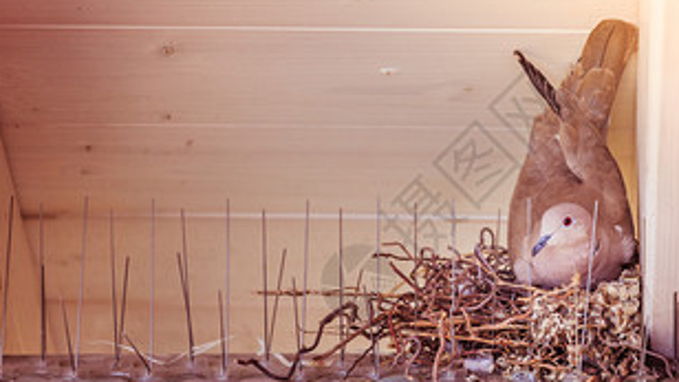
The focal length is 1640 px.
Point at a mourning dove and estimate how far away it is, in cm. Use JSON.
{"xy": [574, 173], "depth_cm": 149.3}
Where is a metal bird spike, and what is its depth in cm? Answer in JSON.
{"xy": [5, 288], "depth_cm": 148.7}
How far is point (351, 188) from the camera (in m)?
1.728
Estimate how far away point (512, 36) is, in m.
1.567
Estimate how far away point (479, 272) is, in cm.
147.0
